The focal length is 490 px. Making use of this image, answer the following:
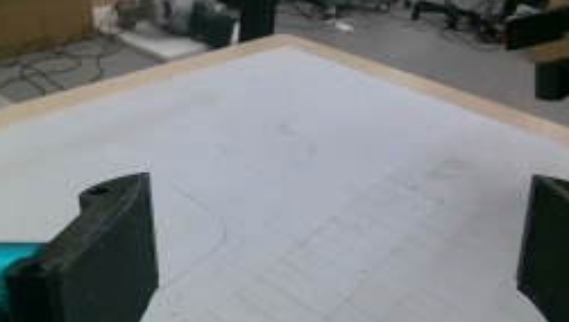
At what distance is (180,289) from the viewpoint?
27.1 centimetres

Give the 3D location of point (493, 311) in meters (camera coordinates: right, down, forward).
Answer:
(0.120, 0.087, 0.278)

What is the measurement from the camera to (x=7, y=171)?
35.0 centimetres

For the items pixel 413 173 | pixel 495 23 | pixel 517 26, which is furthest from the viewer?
pixel 495 23

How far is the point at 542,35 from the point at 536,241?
30.5 cm

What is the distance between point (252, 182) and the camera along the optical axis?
370 millimetres

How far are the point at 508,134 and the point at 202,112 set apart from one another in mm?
302

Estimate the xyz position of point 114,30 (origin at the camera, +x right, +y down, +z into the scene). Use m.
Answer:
(-0.867, -0.663, 2.541)

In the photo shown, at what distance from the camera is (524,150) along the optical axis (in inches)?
18.27

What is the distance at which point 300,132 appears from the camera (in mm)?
446

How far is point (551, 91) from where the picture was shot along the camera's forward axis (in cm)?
28.9

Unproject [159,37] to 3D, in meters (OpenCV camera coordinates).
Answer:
(-0.627, -0.620, 2.508)

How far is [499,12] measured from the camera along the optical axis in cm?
345.5

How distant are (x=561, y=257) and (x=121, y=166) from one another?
33.1 cm

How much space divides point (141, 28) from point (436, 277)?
2543mm

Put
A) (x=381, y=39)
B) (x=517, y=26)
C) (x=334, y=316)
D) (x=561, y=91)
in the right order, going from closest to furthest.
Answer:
(x=334, y=316) < (x=561, y=91) < (x=517, y=26) < (x=381, y=39)

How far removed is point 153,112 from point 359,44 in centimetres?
259.8

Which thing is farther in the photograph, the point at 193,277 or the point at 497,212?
the point at 497,212

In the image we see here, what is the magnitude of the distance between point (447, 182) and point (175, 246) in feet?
0.740

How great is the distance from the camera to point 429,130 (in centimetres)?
48.0

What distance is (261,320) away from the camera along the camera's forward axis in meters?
0.257

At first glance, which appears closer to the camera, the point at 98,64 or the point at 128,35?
the point at 98,64

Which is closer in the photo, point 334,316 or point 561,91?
point 334,316
